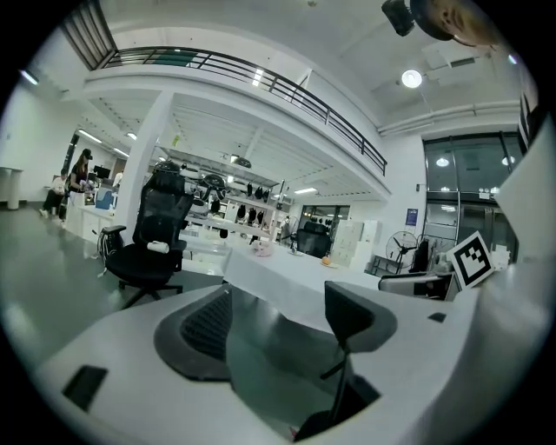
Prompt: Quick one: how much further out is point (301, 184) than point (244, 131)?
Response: 187 centimetres.

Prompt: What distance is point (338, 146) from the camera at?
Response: 213 centimetres.

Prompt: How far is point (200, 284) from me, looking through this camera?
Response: 131 centimetres.

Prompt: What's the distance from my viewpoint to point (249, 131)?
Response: 224 centimetres.

